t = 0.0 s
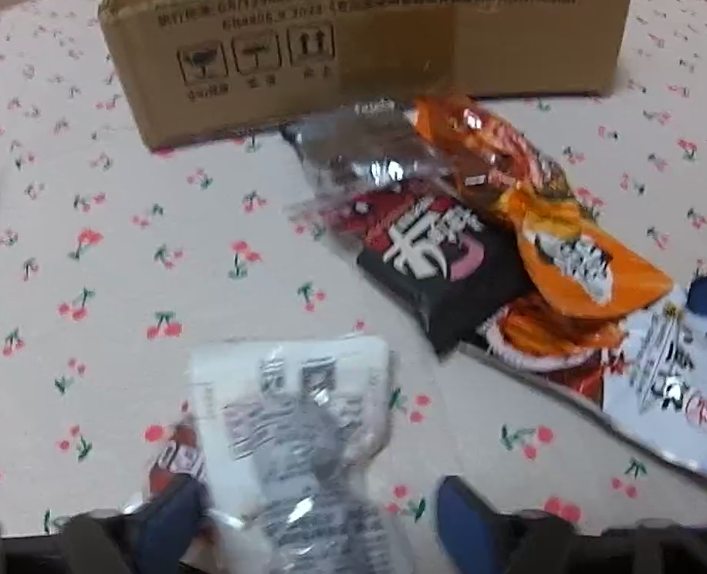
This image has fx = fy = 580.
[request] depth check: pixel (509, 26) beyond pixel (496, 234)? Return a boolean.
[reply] True
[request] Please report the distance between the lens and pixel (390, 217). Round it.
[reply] Roughly 21 cm
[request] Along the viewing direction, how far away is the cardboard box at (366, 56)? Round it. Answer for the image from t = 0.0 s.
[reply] Roughly 25 cm
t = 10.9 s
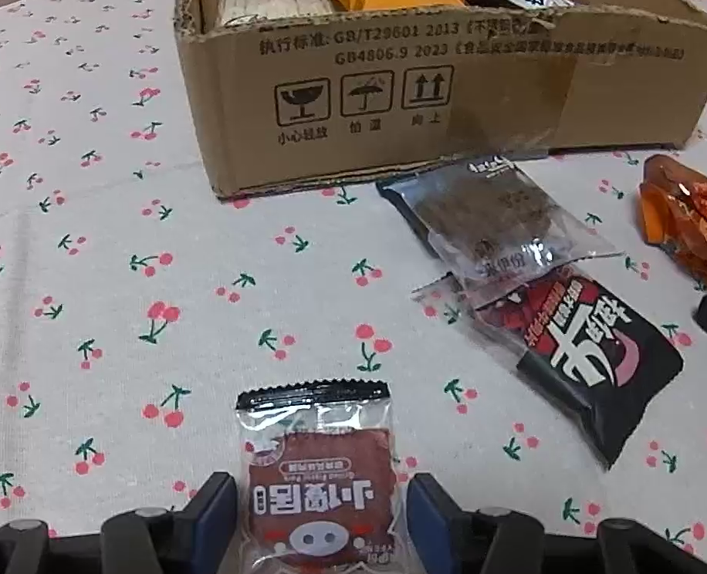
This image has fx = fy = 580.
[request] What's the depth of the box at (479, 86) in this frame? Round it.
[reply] Roughly 22 cm
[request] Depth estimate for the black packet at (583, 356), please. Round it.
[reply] Roughly 17 cm
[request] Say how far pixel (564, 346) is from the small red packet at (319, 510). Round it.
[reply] Roughly 9 cm
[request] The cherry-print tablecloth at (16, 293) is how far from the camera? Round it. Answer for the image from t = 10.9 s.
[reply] Roughly 20 cm
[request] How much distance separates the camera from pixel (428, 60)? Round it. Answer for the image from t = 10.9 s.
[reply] Roughly 20 cm
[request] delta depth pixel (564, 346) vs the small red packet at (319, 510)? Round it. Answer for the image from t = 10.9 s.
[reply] Roughly 3 cm
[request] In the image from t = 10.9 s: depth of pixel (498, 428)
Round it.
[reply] Roughly 18 cm
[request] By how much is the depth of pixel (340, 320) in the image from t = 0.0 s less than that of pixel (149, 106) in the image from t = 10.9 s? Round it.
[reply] 8 cm
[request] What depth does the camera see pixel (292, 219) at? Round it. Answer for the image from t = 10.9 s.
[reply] Roughly 23 cm
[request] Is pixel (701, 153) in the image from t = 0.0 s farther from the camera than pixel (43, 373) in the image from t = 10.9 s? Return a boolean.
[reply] True
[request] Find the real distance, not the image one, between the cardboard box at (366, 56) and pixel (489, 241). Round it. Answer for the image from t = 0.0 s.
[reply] Roughly 11 cm
